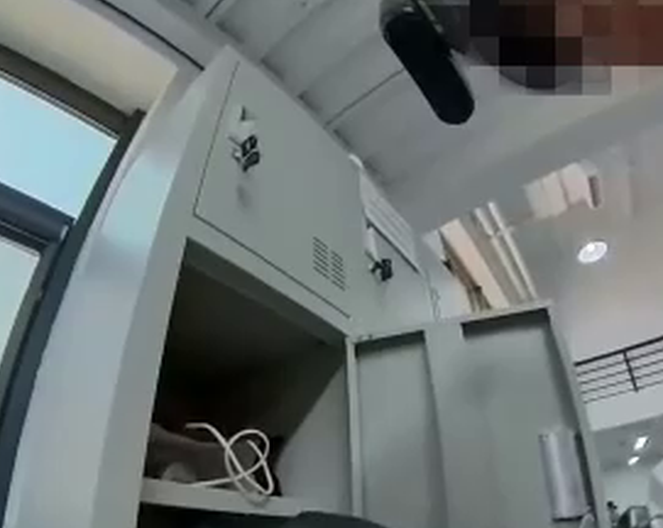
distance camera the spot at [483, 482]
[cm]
30.6 cm
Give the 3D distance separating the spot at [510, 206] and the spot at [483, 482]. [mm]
5618 mm
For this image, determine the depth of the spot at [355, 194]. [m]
0.734 m
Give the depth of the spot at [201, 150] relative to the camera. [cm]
41.7 cm
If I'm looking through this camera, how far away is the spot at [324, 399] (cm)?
45.9 cm
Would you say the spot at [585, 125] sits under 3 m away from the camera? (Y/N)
Y
